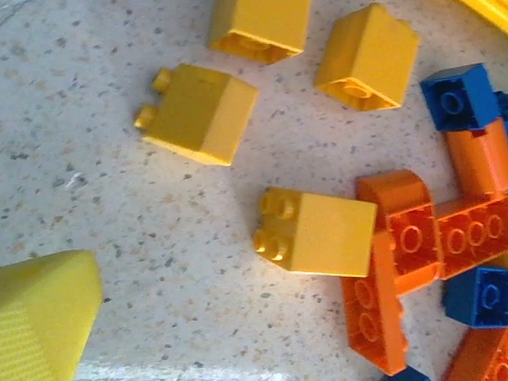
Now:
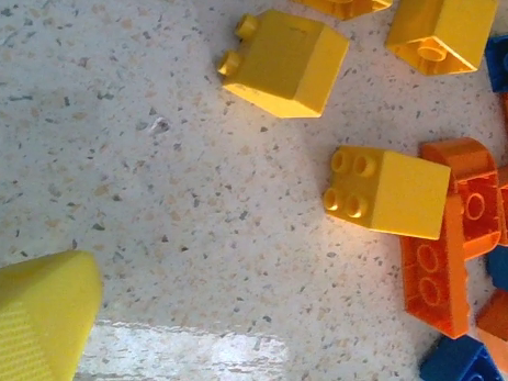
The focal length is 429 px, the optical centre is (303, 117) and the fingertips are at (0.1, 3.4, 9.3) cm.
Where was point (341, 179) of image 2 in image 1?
[268, 221]
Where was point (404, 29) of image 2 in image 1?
[328, 69]
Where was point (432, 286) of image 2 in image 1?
[369, 321]
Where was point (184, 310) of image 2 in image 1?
[108, 361]
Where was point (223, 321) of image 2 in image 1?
[150, 370]
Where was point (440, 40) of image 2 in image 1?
[359, 80]
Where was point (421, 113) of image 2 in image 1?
[357, 148]
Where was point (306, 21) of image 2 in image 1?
[214, 73]
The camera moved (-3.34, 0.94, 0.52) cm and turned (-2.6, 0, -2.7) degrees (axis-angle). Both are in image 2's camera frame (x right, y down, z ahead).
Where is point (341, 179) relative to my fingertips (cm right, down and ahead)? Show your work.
In image 1: (268, 221)
Lens distortion: small
With the camera's turn undone = (268, 221) rotated by (2.6, 0, 2.7) degrees = (264, 199)
Disparity in x = 264 - 341 = -77 px
Pixels from centre = 264 - 303 = -39 px
Depth = (focal length * move right - pixels from centre * move ahead) / disparity = (429 * (-3.34) - (-39) * 0.52) / (-77) = (-1432.86 - (-20.28)) / (-77) = -1412.58 / (-77) = 18.3 cm
Right of the camera = (x - centre x) * depth / focal length = (341 - 303) * 18.3 / 429 = 1.6 cm
Down from the camera = (y - centre y) * depth / focal length = (179 - 117) * 18.3 / 429 = 2.6 cm
From the fingertips = (right, down, depth) - fingertips = (1.6, 2.6, 18.3) - (0.1, 3.4, 9.3) = (1.5, -0.8, 9.0) cm
If I closed now, would that point be between the fingertips? no
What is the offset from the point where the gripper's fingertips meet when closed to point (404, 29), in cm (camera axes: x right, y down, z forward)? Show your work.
In image 1: (328, 69)
Lens distortion: small
With the camera's turn undone = (328, 69) rotated by (2.6, 0, 2.7) degrees = (331, 50)
Disparity in x = 331 - 404 = -73 px
Pixels from centre = 331 - 303 = 28 px
Depth = (focal length * move right - pixels from centre * move ahead) / disparity = (429 * (-3.34) - 28 * 0.52) / (-73) = (-1432.86 - 14.56) / (-73) = -1447.42 / (-73) = 19.8 cm
Right of the camera = (x - centre x) * depth / focal length = (404 - 303) * 19.8 / 429 = 4.7 cm
Down from the camera = (y - centre y) * depth / focal length = (29 - 117) * 19.8 / 429 = -4.1 cm
From the fingertips = (right, down, depth) - fingertips = (4.7, -4.1, 19.8) - (0.1, 3.4, 9.3) = (4.6, -7.5, 10.5) cm
If I closed now, would that point be between the fingertips? no
